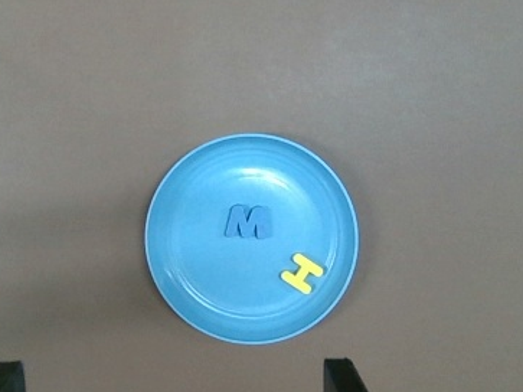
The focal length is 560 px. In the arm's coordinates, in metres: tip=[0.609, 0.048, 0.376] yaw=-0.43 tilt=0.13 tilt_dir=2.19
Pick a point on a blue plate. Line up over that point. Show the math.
Blue plate: at (252, 232)
Going straight down, the gripper lands at: (241, 212)
Gap right in the picture: about 0.011 m
Gap up in the picture: about -0.019 m
Picture right, in the arm's axes = (cos(yaw), sin(yaw)) = (cos(-0.43), sin(-0.43)) = (0.909, -0.417)
Picture up, in the arm's axes = (-sin(yaw), cos(yaw)) = (0.417, 0.909)
Move = gap right * picture right + gap up * picture up = 0.011 * (0.909, -0.417) + (-0.019) * (0.417, 0.909) = (0.002, -0.022) m
New position = tip + move = (0.609, 0.048) + (0.002, -0.022) = (0.611, 0.026) m
Length of the move = sqrt(0.002^2 + (-0.022)^2) = 0.022 m
Already lined up (within 0.02 m)? 0.022 >= 0.02, so no
